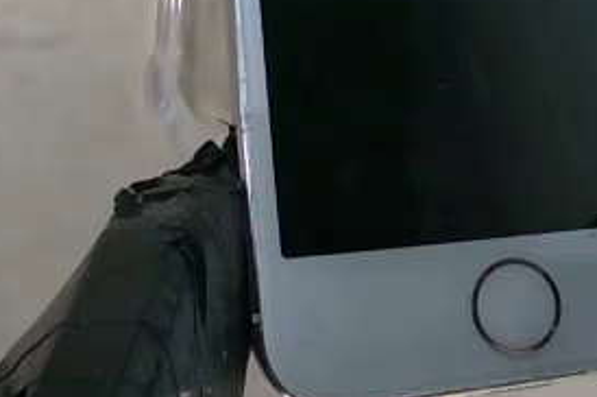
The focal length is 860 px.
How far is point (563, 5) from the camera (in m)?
0.104
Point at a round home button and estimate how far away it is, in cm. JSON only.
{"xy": [517, 308], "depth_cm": 9.5}
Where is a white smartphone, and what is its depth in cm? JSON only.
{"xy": [415, 221], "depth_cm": 9.4}
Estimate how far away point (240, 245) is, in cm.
9.1
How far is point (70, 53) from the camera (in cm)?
11.7
